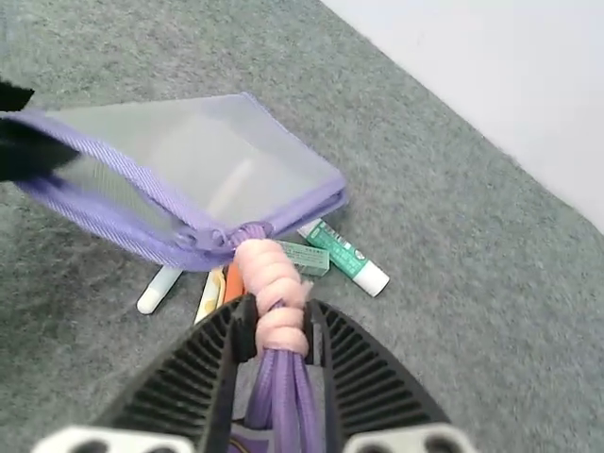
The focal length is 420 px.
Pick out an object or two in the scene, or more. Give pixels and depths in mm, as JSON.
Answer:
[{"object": "white wall", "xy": [509, 65], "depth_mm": 435}]

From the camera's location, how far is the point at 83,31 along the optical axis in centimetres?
36.5

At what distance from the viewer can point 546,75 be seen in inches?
16.53

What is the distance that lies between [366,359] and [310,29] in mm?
453

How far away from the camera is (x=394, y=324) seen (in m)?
0.33

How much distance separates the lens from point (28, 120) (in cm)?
18.3

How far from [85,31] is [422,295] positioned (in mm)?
363

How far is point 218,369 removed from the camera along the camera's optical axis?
0.10 metres

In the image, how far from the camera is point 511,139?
474 mm

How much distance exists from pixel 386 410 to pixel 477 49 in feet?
1.48

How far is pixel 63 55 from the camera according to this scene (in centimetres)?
34.5

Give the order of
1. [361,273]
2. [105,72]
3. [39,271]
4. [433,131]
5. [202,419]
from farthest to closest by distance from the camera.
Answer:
[433,131] > [105,72] > [361,273] > [39,271] > [202,419]

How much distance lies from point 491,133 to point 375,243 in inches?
9.00

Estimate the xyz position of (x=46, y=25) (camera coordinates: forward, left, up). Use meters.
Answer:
(0.354, 0.221, 0.169)

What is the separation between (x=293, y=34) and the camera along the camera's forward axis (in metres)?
0.46

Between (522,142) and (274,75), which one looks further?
(522,142)

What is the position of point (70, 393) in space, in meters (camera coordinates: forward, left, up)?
(0.236, 0.134, -0.092)

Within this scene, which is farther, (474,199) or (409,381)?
(474,199)
